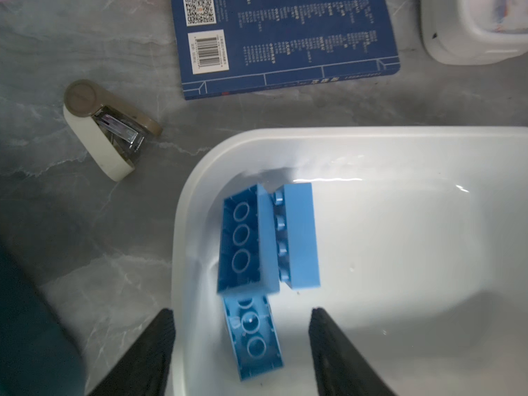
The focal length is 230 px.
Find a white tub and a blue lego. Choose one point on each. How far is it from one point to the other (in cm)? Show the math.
White tub: at (454, 213), depth ≈ 18.9 cm
Blue lego: at (251, 329), depth ≈ 15.4 cm
Offset in the image plane ≈ 17.8 cm
Depth offset = 18.9 − 15.4 = 3.5 cm
Total distance = √(offset in the image plane² + depth offset²) = √(17.8² + 3.5²) = 18.1 cm
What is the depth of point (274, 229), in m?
0.152
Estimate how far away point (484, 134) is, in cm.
13.2
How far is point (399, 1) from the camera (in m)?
0.217
